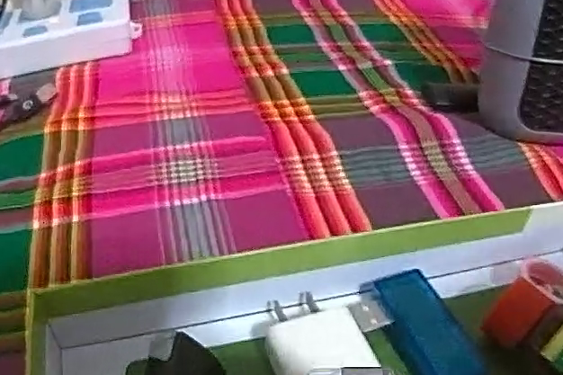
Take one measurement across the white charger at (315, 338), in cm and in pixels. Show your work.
Physical span ~ 3.3 cm
Edge pixels: (267, 353), (358, 325)
Apparent span = sqrt((358 - 267)**2 + (353 - 325)**2) = 95 px
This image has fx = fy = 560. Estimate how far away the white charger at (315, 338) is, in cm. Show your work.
Distance = focal length * physical span / apparent span = 560 * 3.3 / 95 = 19.5 cm
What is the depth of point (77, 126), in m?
0.28
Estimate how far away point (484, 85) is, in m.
0.31
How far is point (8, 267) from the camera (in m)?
0.21
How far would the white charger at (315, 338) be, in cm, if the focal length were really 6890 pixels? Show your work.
Distance = focal length * physical span / apparent span = 6890 * 3.3 / 95 = 239.3 cm
